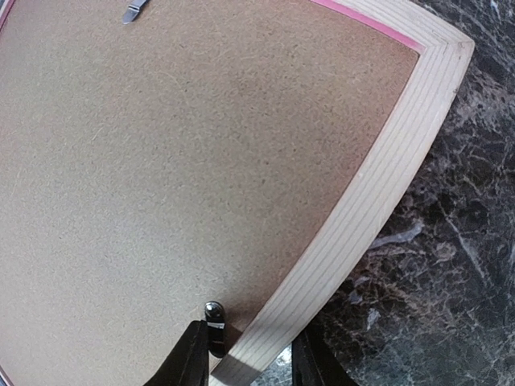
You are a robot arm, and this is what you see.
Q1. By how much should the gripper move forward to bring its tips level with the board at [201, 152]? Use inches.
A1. Measured along the approach axis, the fingertips are short of the board at [201, 152] by 1.4 in.

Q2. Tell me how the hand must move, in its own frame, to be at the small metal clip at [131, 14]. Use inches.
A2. Using the gripper's own axes, the move from the fingertips to the small metal clip at [131, 14] is 2.3 in to the left, 4.8 in up and 2.9 in forward.

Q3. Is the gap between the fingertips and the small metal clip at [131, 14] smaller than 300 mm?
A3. yes

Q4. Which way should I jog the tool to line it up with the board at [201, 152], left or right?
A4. Relative to the end effector, the board at [201, 152] falls on the left.

